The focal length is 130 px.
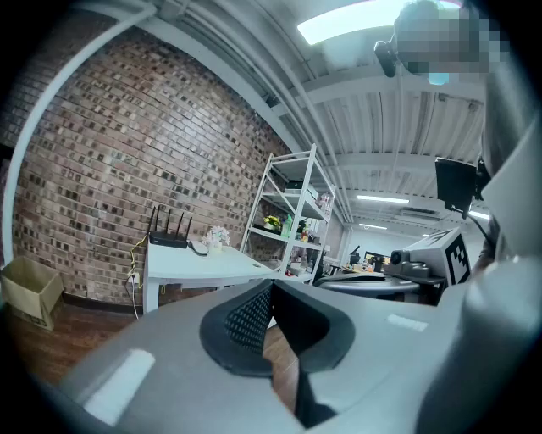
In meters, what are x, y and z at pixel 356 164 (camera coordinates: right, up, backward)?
(1.753, 1.032, -2.196)

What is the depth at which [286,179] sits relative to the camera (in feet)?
6.13

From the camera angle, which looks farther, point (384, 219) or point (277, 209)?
point (384, 219)

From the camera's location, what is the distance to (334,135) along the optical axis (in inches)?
80.22

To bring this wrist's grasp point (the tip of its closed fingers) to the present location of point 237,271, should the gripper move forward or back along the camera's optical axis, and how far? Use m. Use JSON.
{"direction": "forward", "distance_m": 0.605}

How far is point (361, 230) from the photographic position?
4681 millimetres

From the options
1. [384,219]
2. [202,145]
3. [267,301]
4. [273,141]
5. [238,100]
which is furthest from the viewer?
[384,219]

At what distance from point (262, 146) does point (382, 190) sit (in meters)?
3.91

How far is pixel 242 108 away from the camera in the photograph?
118.3 centimetres

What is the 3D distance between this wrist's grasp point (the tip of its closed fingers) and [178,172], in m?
1.14

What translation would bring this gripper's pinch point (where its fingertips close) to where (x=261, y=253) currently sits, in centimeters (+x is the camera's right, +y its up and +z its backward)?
(-13.6, -46.8, -162.5)

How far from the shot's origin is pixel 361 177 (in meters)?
3.03

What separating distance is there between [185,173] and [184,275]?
2.717 feet

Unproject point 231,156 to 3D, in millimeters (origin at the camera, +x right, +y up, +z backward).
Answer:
(-398, 610, -1212)

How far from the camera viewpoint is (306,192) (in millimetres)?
1133

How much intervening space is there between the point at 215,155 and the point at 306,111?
1.61 metres

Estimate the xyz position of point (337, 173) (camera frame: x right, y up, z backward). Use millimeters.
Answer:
(1495, 947, -2577)

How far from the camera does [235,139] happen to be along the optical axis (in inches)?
47.55

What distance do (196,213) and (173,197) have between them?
0.24 meters

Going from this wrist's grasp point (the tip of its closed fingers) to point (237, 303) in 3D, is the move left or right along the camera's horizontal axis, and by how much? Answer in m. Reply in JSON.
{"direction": "left", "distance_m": 0.028}

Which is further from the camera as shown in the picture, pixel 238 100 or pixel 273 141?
pixel 273 141

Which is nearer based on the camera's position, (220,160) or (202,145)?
(202,145)

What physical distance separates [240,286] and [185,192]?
1.12 metres

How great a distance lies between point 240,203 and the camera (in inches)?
54.43

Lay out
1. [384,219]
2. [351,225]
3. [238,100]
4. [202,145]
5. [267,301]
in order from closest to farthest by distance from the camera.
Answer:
1. [267,301]
2. [202,145]
3. [238,100]
4. [384,219]
5. [351,225]

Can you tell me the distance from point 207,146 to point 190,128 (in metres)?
0.21

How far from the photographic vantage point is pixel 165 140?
0.74m
